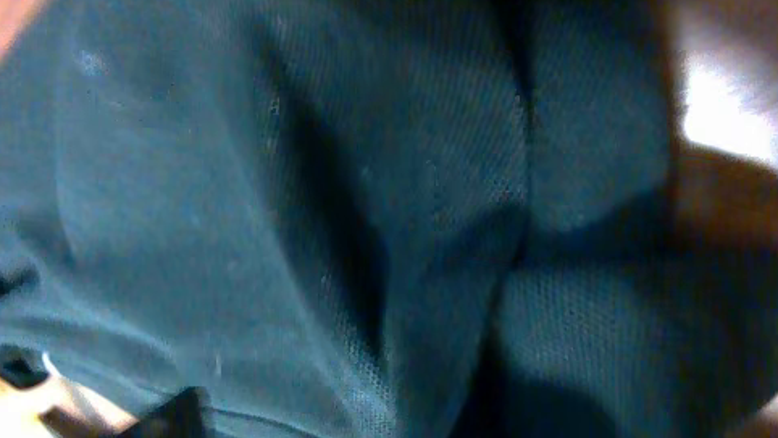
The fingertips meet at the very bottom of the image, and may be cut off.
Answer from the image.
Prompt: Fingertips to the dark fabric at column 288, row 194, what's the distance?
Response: 0.047 m

